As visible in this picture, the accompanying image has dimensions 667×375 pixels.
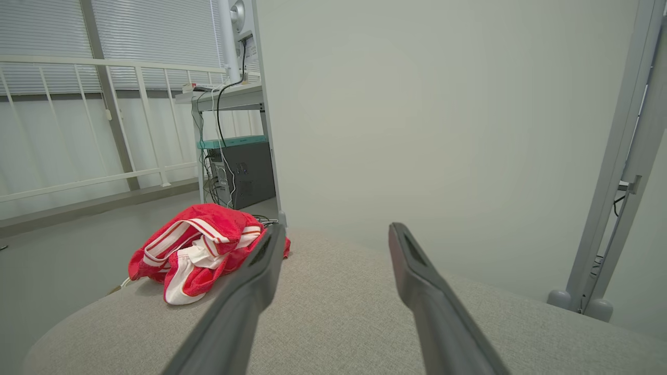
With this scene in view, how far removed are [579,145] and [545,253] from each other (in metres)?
0.226

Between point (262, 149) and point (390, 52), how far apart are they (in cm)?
130.1

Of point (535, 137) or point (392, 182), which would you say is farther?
point (392, 182)

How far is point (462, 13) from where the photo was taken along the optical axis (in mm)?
519

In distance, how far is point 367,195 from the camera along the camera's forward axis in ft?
2.590

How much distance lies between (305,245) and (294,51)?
2.142 ft

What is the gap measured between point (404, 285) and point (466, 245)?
0.635m

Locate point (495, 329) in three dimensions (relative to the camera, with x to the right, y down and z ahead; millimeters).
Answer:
(181, 138, 284)

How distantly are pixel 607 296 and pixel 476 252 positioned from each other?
9.84 inches

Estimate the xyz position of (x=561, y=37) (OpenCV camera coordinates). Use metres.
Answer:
(0.403, -0.302, 0.435)

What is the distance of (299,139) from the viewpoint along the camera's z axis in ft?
2.988

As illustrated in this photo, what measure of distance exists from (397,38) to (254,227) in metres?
0.556

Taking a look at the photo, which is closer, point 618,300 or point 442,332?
point 442,332

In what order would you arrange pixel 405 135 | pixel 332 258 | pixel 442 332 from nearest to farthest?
pixel 442 332, pixel 332 258, pixel 405 135

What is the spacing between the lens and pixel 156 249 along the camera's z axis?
0.379 metres

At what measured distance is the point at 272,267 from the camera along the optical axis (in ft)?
0.278

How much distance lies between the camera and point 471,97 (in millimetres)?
550

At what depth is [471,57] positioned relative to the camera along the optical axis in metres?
0.531

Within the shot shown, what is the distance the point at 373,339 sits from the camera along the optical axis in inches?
10.89

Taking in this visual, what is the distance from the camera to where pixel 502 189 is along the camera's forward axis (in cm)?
55.8

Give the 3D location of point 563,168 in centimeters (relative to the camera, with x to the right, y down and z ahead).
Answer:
(44.0, -7.6, 48.2)

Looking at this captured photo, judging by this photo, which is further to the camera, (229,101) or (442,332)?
(229,101)

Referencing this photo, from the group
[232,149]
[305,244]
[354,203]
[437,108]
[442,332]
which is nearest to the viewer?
[442,332]
